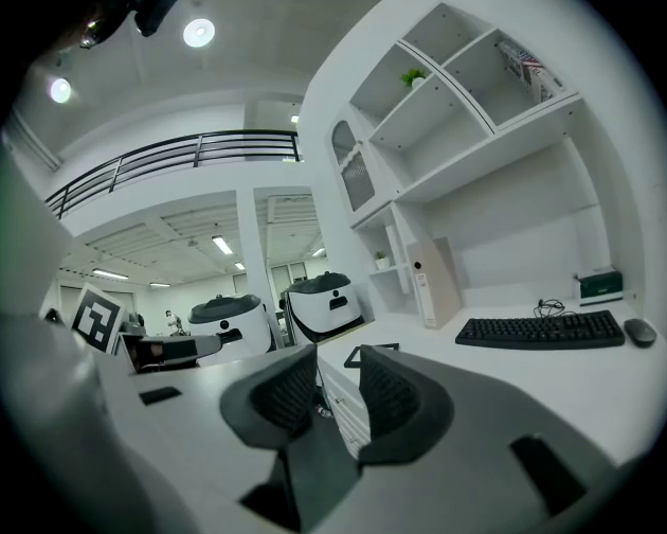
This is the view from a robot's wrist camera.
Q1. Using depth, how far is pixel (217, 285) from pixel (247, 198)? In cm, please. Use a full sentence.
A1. The actual distance between pixel (217, 285) and pixel (247, 198) is close to 427 centimetres.

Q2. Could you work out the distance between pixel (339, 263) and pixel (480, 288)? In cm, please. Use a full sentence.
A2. Between pixel (339, 263) and pixel (480, 288), the distance is 137 centimetres.

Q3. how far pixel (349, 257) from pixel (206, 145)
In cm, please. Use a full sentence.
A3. The vector from pixel (349, 257) to pixel (206, 145) has a length of 290 centimetres.

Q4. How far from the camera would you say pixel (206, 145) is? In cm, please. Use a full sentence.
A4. Seen from the camera, pixel (206, 145) lies at a depth of 182 centimetres.

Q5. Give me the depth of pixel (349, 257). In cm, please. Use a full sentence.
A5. Relative to the camera, pixel (349, 257) sits at a depth of 154 centimetres.

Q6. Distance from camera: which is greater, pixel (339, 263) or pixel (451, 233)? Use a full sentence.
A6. Between pixel (339, 263) and pixel (451, 233), the object deeper in the scene is pixel (339, 263).

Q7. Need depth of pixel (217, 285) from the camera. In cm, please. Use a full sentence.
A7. The distance from the camera to pixel (217, 285) is 466 centimetres.

